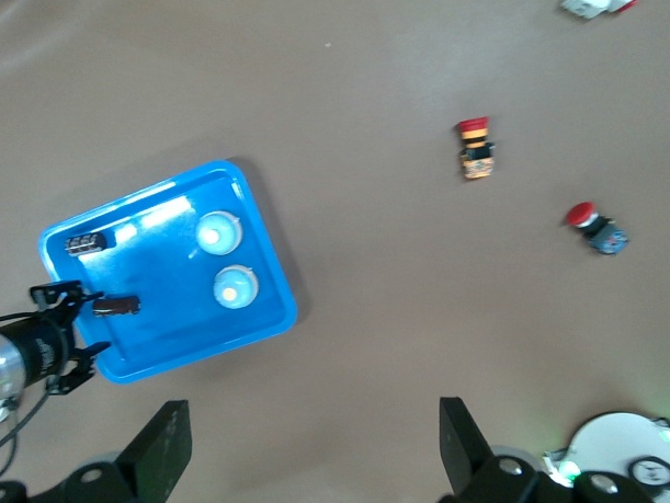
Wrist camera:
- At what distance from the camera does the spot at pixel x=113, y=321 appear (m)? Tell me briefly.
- Estimated at 0.674 m.
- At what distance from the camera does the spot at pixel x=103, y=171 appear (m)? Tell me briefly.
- Estimated at 0.628 m.
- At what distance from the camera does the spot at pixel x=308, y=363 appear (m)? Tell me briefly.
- Estimated at 0.668 m.
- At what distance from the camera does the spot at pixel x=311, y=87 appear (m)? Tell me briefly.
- Estimated at 0.581 m.
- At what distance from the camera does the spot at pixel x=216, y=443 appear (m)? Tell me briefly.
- Estimated at 0.712 m.
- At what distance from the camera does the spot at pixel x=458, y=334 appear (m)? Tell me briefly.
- Estimated at 0.639 m.
